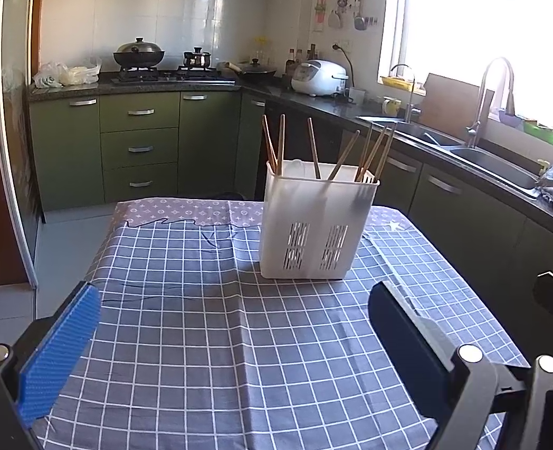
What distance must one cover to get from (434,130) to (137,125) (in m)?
1.56

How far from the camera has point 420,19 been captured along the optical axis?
4.686 feet

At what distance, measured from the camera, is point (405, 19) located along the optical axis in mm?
1507

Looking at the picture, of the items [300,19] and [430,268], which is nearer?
[430,268]

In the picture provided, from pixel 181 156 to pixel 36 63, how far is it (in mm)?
1149

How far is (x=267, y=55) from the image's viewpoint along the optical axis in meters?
2.27

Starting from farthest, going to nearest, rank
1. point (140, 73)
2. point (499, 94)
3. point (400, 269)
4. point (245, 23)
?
point (245, 23)
point (140, 73)
point (499, 94)
point (400, 269)

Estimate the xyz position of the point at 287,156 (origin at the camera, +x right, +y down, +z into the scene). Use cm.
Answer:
(6.1, -35.1, 164.0)

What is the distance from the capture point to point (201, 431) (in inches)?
9.79

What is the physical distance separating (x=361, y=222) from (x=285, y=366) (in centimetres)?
21.1

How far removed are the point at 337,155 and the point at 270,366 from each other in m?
1.13

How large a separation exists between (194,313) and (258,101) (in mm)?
1588

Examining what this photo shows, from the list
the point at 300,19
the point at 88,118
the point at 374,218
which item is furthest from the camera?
the point at 300,19

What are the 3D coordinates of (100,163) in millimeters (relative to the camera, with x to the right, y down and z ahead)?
(-995, -336, 1629)

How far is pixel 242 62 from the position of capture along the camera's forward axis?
2.30 metres

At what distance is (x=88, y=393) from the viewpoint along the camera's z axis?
0.25 m

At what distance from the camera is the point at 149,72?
5.755 ft

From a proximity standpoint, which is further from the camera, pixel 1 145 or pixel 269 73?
pixel 269 73

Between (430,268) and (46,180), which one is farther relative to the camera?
(46,180)

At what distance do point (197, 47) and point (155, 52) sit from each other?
528 mm

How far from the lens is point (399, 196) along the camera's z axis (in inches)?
43.75

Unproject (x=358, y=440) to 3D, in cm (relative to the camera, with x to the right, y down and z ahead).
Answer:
(8.6, 21.0, 25.8)

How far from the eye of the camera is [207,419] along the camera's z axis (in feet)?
0.86
